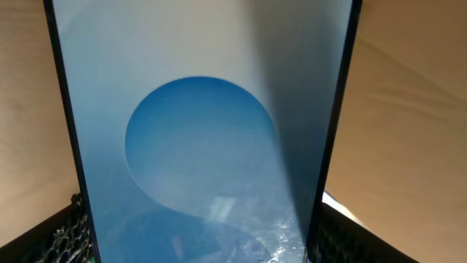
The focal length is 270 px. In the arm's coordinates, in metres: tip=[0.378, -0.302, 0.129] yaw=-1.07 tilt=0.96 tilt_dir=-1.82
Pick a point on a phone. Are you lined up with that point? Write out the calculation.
Phone: at (203, 53)
Spot straight below the gripper: (199, 216)
Offset right in the image: about 0.023 m
Offset up in the image: about 0.047 m
Image right, in the arm's axes = (cos(yaw), sin(yaw)) = (cos(-1.07), sin(-1.07)) = (0.480, -0.877)
Image up, in the arm's axes = (-sin(yaw), cos(yaw)) = (0.877, 0.480)
Move = offset right * image right + offset up * image up = 0.023 * (0.480, -0.877) + 0.047 * (0.877, 0.480) = (0.052, 0.002) m
New position = tip + move = (0.378, -0.302) + (0.052, 0.002) = (0.430, -0.300) m
Distance to move = sqrt(0.052^2 + 0.002^2) = 0.052 m
Lined up (within 0.02 m)? 0.052 >= 0.02, so no
